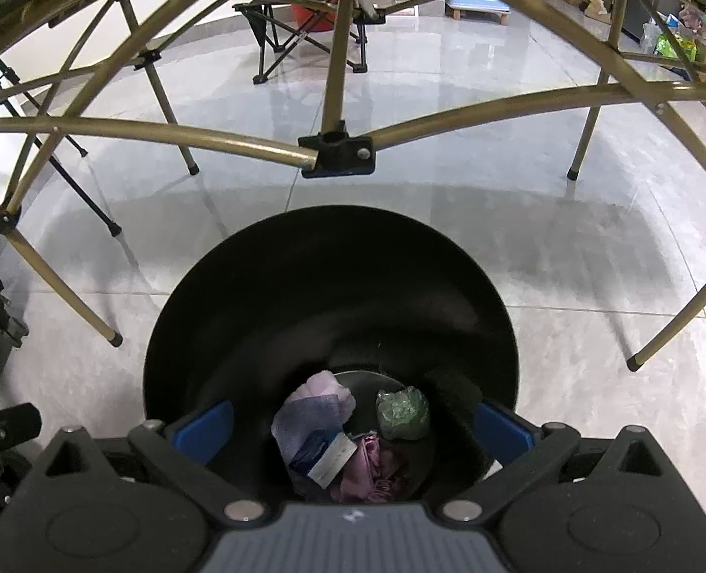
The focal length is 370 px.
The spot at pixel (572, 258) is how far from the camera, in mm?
Depth: 550 mm.
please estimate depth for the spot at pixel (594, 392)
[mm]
About 421 mm from the camera.
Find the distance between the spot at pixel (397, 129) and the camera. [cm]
I'd estimate 22.0 cm.
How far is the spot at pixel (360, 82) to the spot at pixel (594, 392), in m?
Roughly 0.953 m.
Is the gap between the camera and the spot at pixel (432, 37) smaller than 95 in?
yes
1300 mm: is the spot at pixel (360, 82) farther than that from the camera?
no
